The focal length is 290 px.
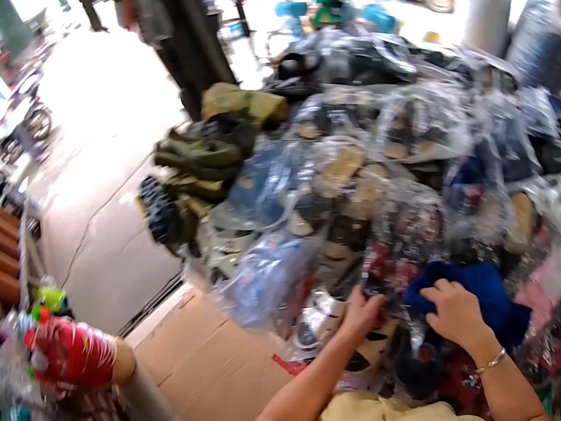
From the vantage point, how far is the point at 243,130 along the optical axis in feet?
2.533

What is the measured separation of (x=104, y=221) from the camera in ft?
6.633

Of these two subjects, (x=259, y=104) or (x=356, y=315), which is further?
(x=259, y=104)

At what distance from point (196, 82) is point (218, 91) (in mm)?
174

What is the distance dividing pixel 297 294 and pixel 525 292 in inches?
18.87

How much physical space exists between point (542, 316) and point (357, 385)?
1.325ft

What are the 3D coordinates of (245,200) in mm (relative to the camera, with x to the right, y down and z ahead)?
(-85, -23, 697)

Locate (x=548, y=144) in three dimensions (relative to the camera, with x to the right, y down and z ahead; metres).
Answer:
(0.699, -0.177, 0.502)

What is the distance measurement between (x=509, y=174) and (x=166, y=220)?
32.17 inches

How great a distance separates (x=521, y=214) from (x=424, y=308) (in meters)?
0.311

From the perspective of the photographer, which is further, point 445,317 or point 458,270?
point 458,270

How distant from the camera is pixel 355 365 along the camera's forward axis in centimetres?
47.7

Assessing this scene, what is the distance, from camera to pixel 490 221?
471 mm

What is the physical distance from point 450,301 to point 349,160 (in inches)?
14.33

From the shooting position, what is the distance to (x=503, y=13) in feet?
3.080

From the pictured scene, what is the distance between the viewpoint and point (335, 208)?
23.60 inches

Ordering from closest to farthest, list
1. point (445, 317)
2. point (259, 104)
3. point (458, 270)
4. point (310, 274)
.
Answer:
1. point (445, 317)
2. point (458, 270)
3. point (310, 274)
4. point (259, 104)

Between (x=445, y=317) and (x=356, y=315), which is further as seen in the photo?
(x=356, y=315)

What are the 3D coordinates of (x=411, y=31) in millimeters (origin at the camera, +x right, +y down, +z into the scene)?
(905, -1325, 1649)

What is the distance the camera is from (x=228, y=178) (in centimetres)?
73.4

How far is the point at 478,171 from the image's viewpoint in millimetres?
499

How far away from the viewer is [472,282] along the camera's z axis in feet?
1.405

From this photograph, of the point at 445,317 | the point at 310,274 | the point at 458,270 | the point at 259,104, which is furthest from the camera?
the point at 259,104
